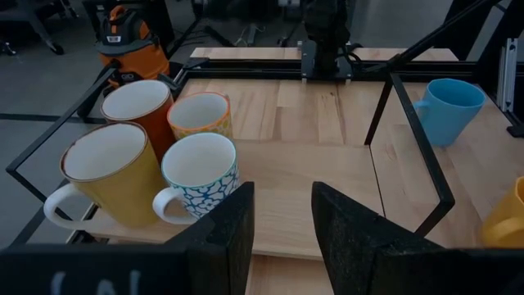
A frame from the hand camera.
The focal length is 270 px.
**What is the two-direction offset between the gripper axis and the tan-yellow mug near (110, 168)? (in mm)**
left by 173 mm, then down by 57 mm

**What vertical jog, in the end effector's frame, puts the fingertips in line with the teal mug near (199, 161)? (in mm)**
down by 57 mm

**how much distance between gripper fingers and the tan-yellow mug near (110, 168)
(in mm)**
242 mm

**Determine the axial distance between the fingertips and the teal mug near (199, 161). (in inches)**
7.0 in

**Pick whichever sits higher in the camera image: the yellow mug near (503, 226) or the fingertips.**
the fingertips

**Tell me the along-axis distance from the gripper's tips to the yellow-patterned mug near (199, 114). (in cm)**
25.9 cm

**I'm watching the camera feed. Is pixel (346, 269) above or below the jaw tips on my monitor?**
below

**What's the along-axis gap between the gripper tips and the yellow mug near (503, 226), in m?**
0.165 m

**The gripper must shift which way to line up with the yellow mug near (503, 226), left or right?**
right

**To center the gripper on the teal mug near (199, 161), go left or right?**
left

